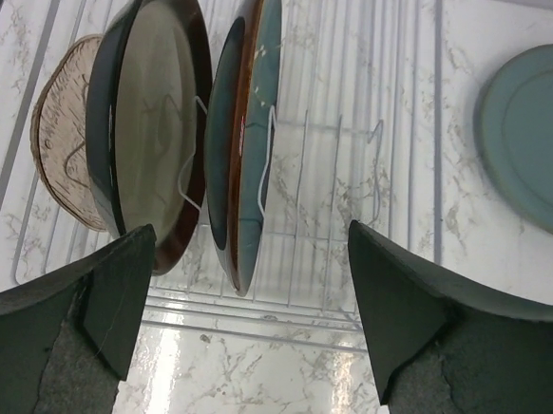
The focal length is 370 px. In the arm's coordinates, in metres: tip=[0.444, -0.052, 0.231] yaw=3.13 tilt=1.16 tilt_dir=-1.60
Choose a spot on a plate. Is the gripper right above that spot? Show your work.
Plate: at (513, 115)
Where the gripper would land: (248, 246)
Error right in the image ≈ 0.282 m
Error up in the image ≈ 0.157 m
Image right, in the arm's axes = (cos(yaw), sin(yaw)) = (cos(3.13), sin(3.13)) = (-1.000, 0.012)
Image up, in the arm's axes = (-sin(yaw), cos(yaw)) = (-0.012, -1.000)
Move = error right × image right + error up × image up = 0.282 × (-1.000, 0.012) + 0.157 × (-0.012, -1.000) = (-0.284, -0.154) m
Target = tip + move = (0.444, -0.052) + (-0.284, -0.154) = (0.160, -0.206) m
Length of the move = √((-0.284)² + (-0.154)²) = 0.323 m
Lined up (within 0.02 m)? 0.323 ≥ 0.02, so no
